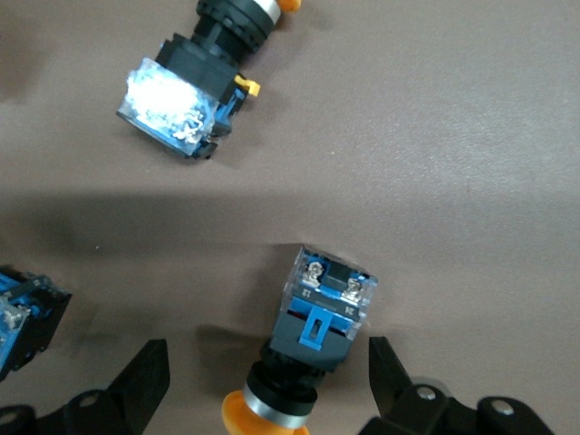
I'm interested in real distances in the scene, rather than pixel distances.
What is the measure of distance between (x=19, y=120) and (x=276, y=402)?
17.0cm

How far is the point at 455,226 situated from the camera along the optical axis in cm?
15.6

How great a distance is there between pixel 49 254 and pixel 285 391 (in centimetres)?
12.8

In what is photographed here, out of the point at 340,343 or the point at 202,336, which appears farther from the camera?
the point at 202,336

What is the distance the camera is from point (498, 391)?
0.162 metres

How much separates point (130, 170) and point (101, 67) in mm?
48

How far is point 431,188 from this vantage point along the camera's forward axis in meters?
0.155

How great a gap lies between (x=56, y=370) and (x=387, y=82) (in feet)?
0.683

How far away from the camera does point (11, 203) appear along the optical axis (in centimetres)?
16.5

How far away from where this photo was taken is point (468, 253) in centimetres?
15.7

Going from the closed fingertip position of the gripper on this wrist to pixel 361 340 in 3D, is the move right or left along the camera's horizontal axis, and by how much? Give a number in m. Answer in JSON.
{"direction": "right", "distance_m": 0.043}

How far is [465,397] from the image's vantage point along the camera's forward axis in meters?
0.163

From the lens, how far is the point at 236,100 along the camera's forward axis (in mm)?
140

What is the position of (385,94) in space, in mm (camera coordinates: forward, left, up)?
(153, -41, 54)

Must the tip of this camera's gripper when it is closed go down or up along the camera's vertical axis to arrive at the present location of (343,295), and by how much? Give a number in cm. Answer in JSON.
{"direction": "up", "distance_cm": 3.1}

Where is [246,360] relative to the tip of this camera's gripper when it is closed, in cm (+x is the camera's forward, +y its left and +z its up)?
(0.3, 1.1, -0.8)

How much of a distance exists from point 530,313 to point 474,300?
2.6cm

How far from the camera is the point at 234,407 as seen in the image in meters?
0.143

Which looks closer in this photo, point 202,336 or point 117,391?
point 117,391

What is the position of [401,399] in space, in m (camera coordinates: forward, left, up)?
(0.103, -0.032, -0.054)

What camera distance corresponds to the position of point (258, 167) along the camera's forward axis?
0.158m

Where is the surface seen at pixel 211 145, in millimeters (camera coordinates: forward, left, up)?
(147, 34, 31)

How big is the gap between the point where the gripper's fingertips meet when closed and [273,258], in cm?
4.2

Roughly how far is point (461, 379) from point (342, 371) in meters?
0.055

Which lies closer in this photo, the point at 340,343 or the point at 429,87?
the point at 340,343
